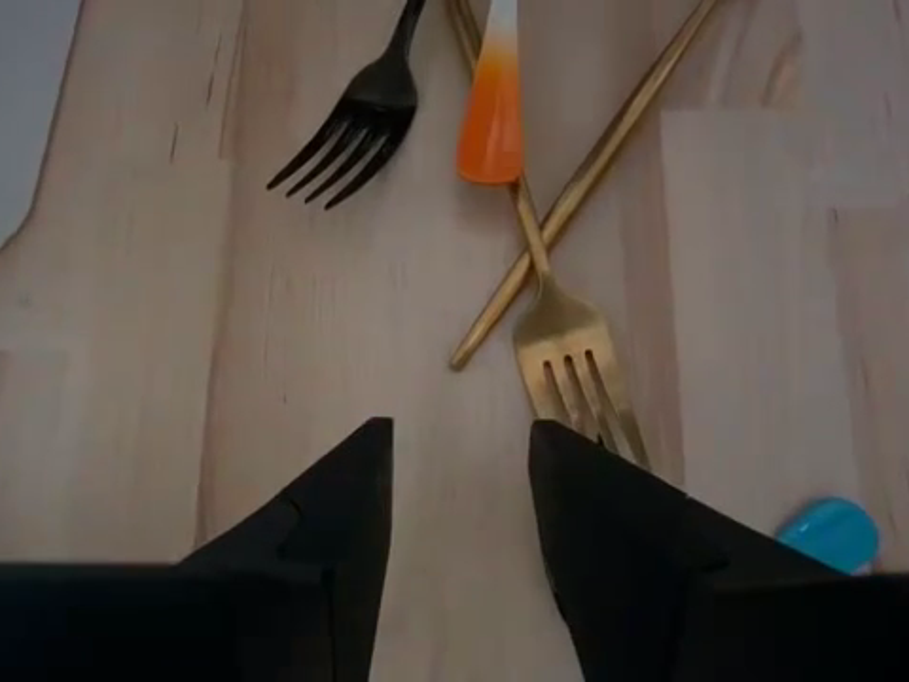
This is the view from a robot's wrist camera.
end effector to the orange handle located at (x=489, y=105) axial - 96 mm
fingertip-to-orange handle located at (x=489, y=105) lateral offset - 11 mm to the right
